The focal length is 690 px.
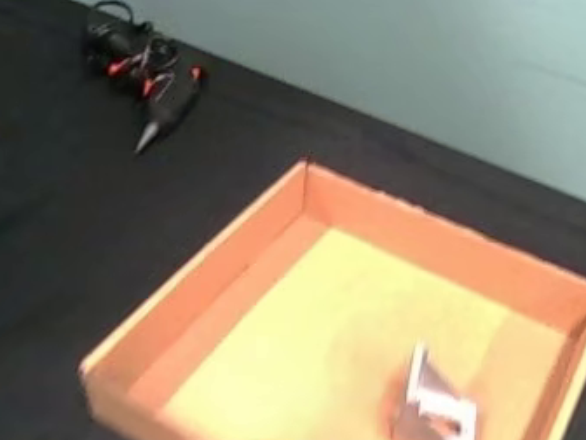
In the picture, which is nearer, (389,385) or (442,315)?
(389,385)

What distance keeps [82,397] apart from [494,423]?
213mm

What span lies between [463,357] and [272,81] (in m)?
0.31

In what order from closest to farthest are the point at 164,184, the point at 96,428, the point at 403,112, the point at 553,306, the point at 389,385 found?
the point at 96,428 → the point at 389,385 → the point at 553,306 → the point at 164,184 → the point at 403,112

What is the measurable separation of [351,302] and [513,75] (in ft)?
1.54

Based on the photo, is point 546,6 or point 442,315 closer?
point 442,315

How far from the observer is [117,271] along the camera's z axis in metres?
0.42

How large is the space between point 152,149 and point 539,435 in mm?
327

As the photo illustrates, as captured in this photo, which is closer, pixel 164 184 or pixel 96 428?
pixel 96 428

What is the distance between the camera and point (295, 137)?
21.10 inches

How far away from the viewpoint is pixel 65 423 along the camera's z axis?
0.34 m

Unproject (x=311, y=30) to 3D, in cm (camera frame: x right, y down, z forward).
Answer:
(2.3, -24.5, 90.1)

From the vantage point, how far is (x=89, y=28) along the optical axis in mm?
551

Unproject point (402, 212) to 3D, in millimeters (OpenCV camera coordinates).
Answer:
(66, -5, 424)

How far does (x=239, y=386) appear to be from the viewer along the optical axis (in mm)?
358

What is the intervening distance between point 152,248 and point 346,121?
0.20m

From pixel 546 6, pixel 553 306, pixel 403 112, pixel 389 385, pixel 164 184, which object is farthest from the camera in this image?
pixel 403 112

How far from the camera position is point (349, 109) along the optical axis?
0.57 metres

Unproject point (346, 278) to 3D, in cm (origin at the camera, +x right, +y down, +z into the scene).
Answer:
(3.2, 3.6, 42.5)

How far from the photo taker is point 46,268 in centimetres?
41.4

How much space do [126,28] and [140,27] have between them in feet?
0.04

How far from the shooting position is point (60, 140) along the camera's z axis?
1.684 feet

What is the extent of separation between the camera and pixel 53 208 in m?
0.46
